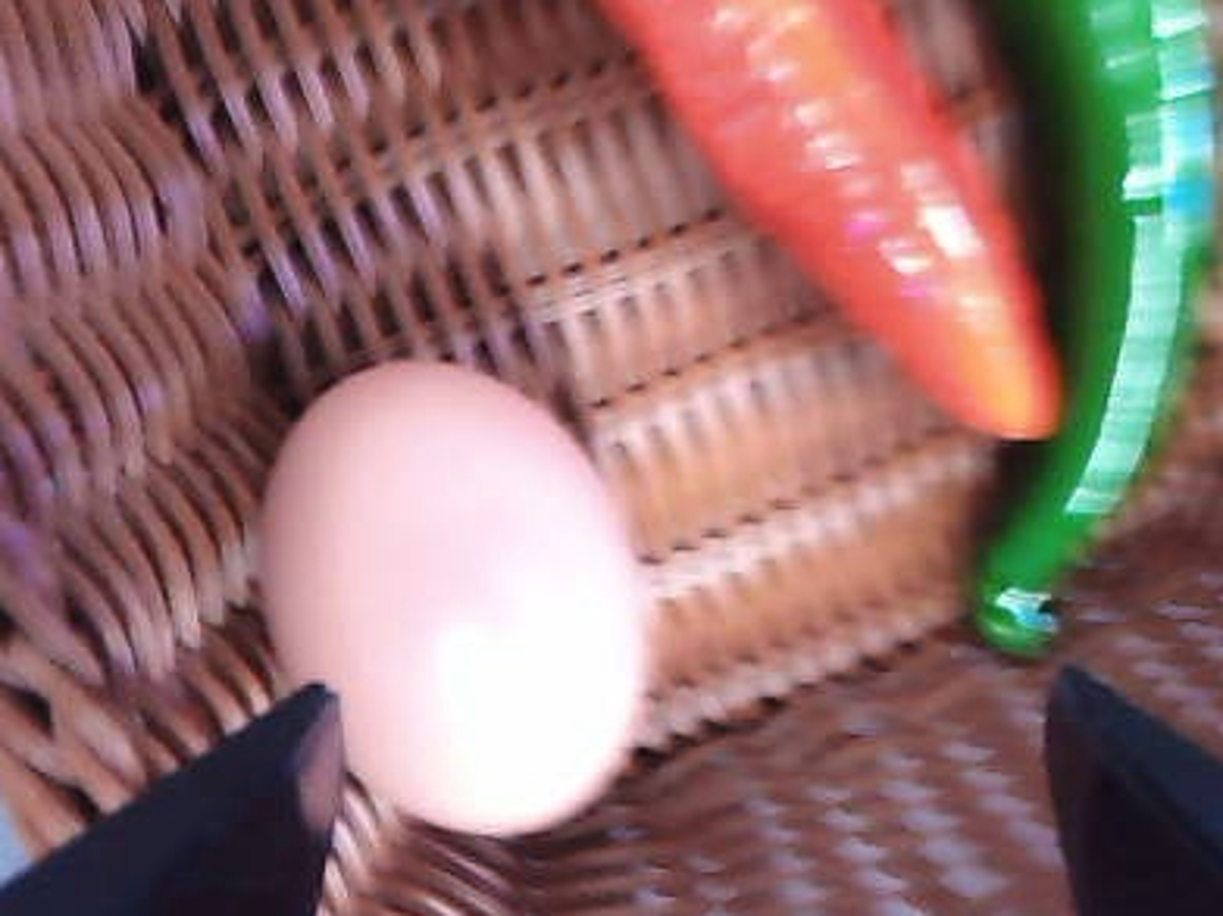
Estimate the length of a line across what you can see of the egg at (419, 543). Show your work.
Real size ~ 5.7 cm
Endpoints: (317, 402), (599, 792)
Size in the image = sqrt((599 - 317)**2 + (792 - 402)**2) = 481 px
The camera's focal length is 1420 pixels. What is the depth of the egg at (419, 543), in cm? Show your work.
Distance = focal length * real size / size in the image = 1420 * 5.7 / 481 = 16.8 cm
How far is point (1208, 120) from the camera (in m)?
0.185
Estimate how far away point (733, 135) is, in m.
0.177
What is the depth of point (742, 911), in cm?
17.8
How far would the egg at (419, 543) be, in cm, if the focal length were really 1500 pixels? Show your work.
Distance = focal length * real size / size in the image = 1500 * 5.7 / 481 = 17.8 cm
